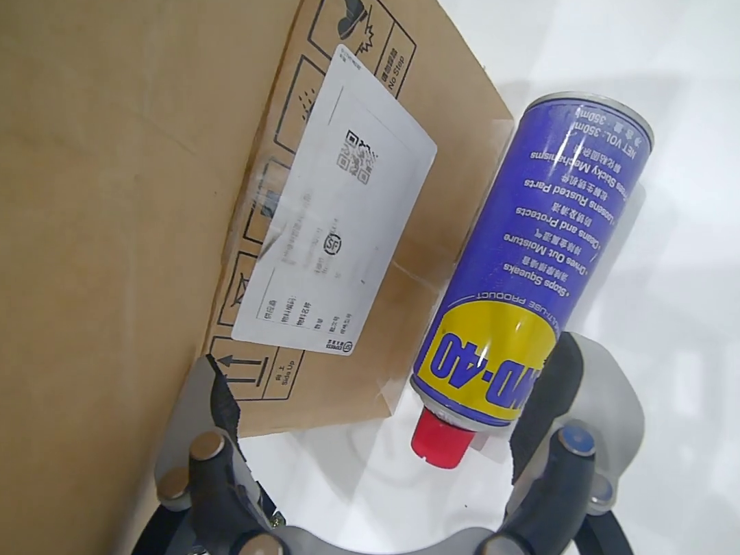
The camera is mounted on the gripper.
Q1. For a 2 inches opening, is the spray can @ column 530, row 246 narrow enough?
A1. No.

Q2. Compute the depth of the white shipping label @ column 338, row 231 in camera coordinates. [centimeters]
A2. Approximately 16.5 centimeters.

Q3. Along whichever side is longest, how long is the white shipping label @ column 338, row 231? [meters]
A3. Approximately 0.136 meters.

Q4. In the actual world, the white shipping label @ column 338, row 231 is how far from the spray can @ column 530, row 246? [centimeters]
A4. Approximately 9.3 centimeters.

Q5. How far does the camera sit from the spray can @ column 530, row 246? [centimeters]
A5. Approximately 15.3 centimeters.

